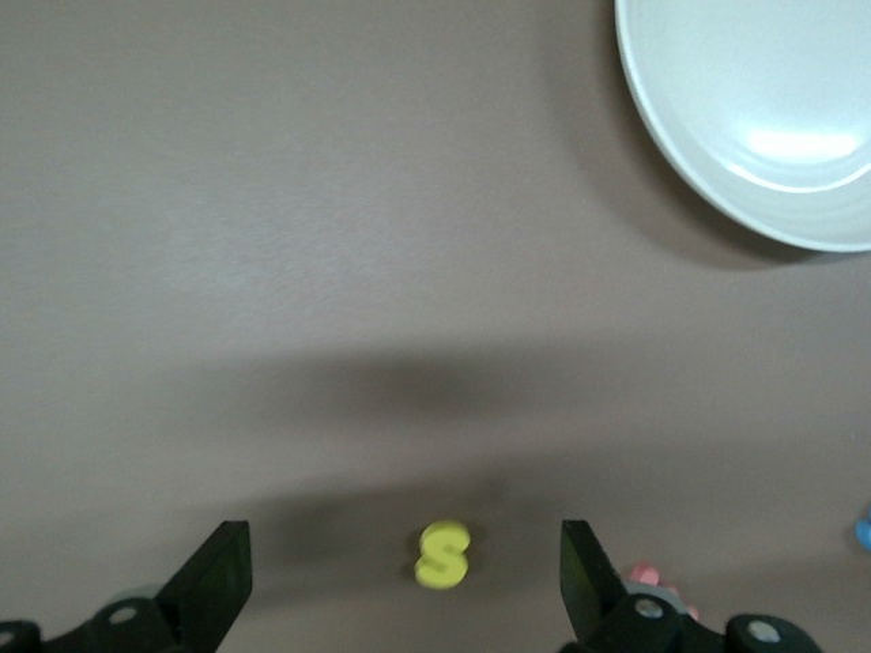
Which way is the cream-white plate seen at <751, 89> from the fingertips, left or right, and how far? right 14.8 cm
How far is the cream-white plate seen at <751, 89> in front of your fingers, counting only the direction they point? about 8.1 cm
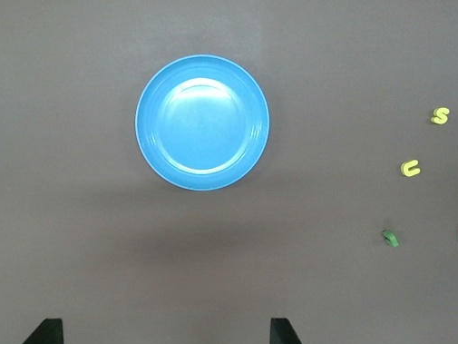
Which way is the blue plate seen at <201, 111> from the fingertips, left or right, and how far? right 2.8 cm
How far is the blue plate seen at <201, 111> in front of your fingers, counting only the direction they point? about 38.2 cm
